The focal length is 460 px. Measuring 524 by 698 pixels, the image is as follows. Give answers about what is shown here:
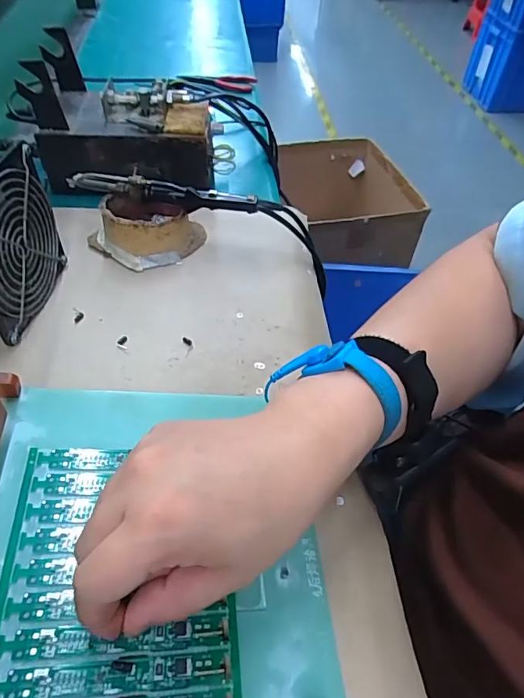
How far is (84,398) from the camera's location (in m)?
0.312

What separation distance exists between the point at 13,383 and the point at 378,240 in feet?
3.598

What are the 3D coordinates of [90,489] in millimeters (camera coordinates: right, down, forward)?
(-102, 85, 271)

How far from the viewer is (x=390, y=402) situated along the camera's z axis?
0.861 feet

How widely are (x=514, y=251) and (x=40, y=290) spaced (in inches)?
14.78

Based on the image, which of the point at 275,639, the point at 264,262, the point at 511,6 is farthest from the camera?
the point at 511,6

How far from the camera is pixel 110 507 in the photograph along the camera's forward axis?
20.6cm

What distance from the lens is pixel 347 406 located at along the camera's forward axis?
24.9 cm

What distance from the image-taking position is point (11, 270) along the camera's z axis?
365 mm

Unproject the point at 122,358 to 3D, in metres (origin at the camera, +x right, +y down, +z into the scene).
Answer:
(-0.115, 0.009, 0.379)

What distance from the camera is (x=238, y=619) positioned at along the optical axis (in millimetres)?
242

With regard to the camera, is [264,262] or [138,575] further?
[264,262]

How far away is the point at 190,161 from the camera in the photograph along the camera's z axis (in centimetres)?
51.8

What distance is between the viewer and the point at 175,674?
0.712 feet

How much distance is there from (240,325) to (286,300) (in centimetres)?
5.3

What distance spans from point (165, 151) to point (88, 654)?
0.463 meters

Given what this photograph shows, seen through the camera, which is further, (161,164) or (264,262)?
(161,164)

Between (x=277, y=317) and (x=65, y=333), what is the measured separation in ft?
0.601

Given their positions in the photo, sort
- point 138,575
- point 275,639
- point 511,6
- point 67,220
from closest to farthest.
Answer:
point 138,575 < point 275,639 < point 67,220 < point 511,6

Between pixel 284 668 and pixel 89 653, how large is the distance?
9.8cm

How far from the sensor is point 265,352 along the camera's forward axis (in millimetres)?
388

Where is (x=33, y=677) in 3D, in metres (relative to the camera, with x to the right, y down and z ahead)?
(-0.106, 0.153, 0.205)
